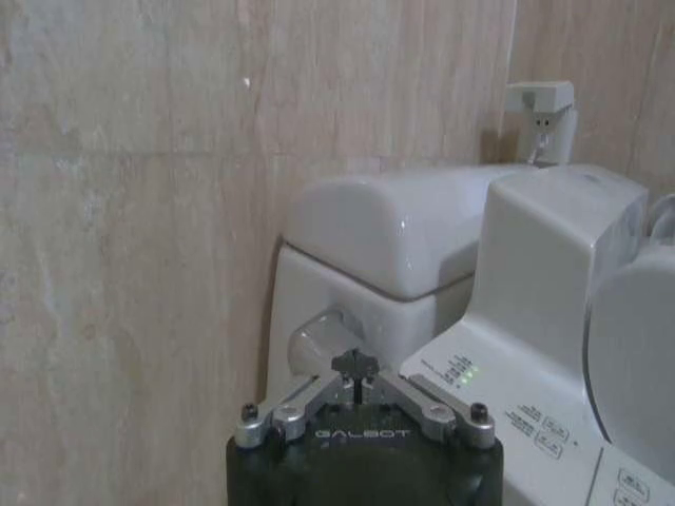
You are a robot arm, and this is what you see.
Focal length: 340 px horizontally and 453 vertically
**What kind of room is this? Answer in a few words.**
A bathroom with tiled walls

**If I drew a straight line from the point at 44,73 to the rounded silver flush knob near 315,342, how long would it be? A rough figure will do. Use a full sentence.**
A straight line from the point at 44,73 to the rounded silver flush knob near 315,342 would be 0.22m long.

**what is distance of the point at 77,474 to the camera
A rough figure will do. Tell me briefly.**
The point at 77,474 appears at a camera distance of 0.27m.

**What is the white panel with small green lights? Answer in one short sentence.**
It is the control panel of an electronic bidet seat.

**Distance of the rounded silver flush knob near 315,342 from the lens? A rough figure will do. Use a full sentence.**
Along the camera's viewing axis, the rounded silver flush knob near 315,342 is 0.25m out.

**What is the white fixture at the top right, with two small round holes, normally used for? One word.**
Power

**Need the closer of the point at 112,233 and the point at 422,133 to the camera. Use a full sentence.**
Comparing the point at 112,233 with the point at 422,133, the nearer to the camera is the point at 112,233.

